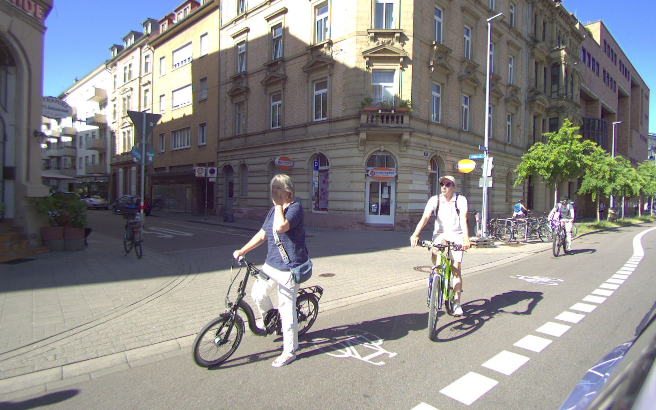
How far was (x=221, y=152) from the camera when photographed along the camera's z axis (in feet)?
77.1

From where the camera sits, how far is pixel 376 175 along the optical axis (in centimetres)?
1603

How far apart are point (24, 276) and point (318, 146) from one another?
13.2 metres

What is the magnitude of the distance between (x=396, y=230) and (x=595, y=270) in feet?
28.0

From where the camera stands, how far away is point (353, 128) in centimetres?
1627

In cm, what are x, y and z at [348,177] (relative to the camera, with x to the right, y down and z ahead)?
(99, -124, 1646)

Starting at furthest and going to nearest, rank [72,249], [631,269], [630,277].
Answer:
1. [72,249]
2. [631,269]
3. [630,277]

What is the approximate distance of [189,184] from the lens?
2640cm

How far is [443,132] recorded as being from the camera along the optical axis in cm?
1787

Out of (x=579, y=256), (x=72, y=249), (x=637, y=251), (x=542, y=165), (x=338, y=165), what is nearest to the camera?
(x=72, y=249)

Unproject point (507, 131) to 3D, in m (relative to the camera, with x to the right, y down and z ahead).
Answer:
(11.88, -4.66, 22.85)

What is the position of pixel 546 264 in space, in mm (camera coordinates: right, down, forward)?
(5593, 1455, 8888)

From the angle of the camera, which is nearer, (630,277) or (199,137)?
(630,277)

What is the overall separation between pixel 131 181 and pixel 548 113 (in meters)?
37.5

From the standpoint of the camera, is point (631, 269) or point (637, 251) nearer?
point (631, 269)

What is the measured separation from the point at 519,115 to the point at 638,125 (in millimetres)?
43039

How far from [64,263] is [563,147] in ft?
75.3

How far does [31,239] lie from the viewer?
27.7 ft

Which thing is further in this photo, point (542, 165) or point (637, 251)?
point (542, 165)

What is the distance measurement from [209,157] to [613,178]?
96.5 feet

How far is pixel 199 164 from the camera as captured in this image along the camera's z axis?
2582cm

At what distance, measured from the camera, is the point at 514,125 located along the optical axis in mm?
23822

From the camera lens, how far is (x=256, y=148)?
20949mm
